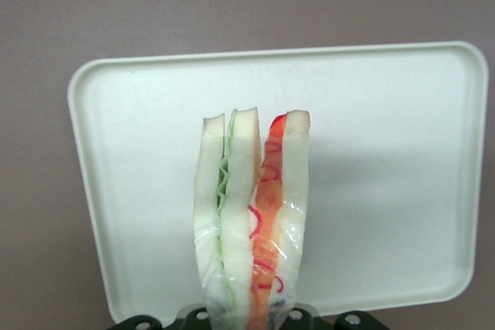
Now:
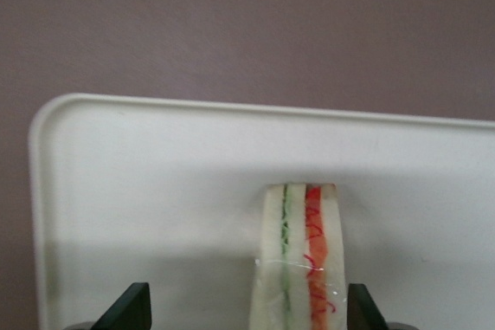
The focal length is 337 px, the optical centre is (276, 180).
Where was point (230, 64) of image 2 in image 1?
[211, 23]
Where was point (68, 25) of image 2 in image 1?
[83, 8]
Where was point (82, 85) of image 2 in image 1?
[100, 54]
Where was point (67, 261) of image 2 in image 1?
[108, 193]
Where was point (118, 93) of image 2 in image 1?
[129, 57]
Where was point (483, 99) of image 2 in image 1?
[411, 26]
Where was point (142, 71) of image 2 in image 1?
[144, 37]
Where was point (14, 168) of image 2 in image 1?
[58, 126]
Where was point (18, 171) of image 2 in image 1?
[61, 127]
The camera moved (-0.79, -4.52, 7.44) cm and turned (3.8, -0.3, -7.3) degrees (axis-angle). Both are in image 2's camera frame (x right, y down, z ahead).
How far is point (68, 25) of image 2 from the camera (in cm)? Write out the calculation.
Match in image 1: (83, 8)
Lens distortion: small
Without the rotation = (83, 8) rotated by (-3.8, 0.3, 7.3) degrees = (113, 14)
Parallax in x = 113 − 68 = 45 px
Pixels from centre = 113 − 276 = -163 px
Depth = (focal length × move right − pixels from centre × move ahead) ÷ parallax = (337 × (-0.79) − (-163) × 7.44) ÷ 45 = (-266.23 − (-1212.72)) ÷ 45 = 946.49 ÷ 45 = 21.0 cm
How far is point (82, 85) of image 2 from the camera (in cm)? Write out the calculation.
Match in image 1: (100, 54)
Lens distortion: small
Without the rotation = (100, 54) rotated by (-3.8, 0.3, 7.3) degrees = (122, 59)
Parallax in x = 122 − 82 = 40 px
Pixels from centre = 122 − 276 = -154 px
Depth = (focal length × move right − pixels from centre × move ahead) ÷ parallax = (337 × (-0.79) − (-154) × 7.44) ÷ 40 = (-266.23 − (-1145.76)) ÷ 40 = 879.53 ÷ 40 = 22.0 cm
